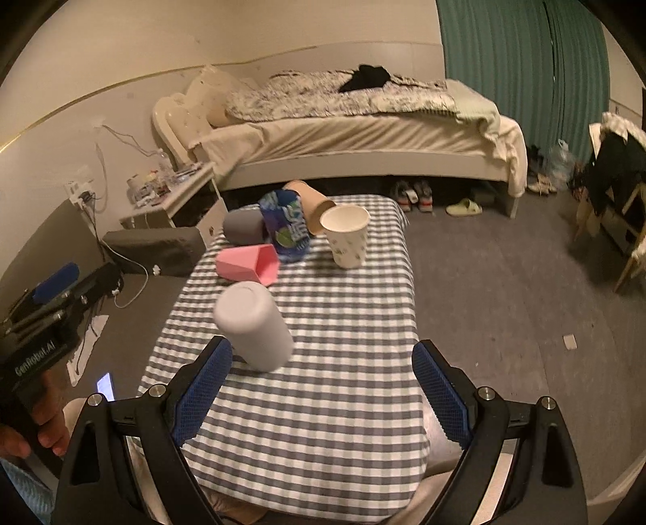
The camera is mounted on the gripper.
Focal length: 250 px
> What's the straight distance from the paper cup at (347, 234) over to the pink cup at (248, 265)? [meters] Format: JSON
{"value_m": 0.149}
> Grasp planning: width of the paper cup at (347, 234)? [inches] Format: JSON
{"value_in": 2.3}
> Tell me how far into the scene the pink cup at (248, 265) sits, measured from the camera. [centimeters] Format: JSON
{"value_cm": 35.3}
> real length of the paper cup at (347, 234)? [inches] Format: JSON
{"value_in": 4.0}
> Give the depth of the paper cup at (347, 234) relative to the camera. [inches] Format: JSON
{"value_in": 13.4}
